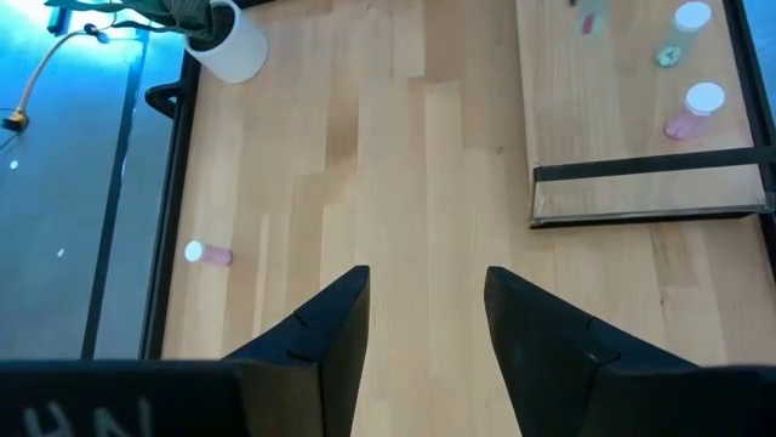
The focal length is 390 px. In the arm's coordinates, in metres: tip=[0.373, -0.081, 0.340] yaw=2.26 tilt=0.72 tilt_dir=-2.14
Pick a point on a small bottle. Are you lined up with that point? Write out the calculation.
Small bottle: pixel (705, 101)
Spot straight below the gripper: (486, 338)
Error right in the picture ≈ 0.196 m
Error up in the picture ≈ 0.180 m
Picture right, in the arm's axes = (cos(yaw), sin(yaw)) = (cos(2.26), sin(2.26)) = (-0.636, 0.772)
Picture up, in the arm's axes = (-sin(yaw), cos(yaw)) = (-0.772, -0.636)
Move = error right × picture right + error up × picture up = 0.196 × (-0.636, 0.772) + 0.180 × (-0.772, -0.636) = (-0.264, 0.037) m
Target = tip + move = (0.373, -0.081) + (-0.264, 0.037) = (0.109, -0.044) m
Distance to move = √((-0.264)² + 0.037²) = 0.267 m
Lined up (within 0.02 m)? 0.267 ≥ 0.02, so no
